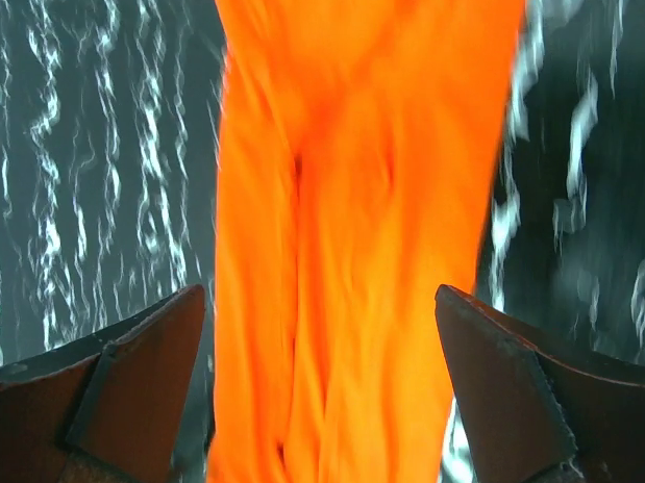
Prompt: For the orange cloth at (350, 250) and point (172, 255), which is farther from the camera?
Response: Point (172, 255)

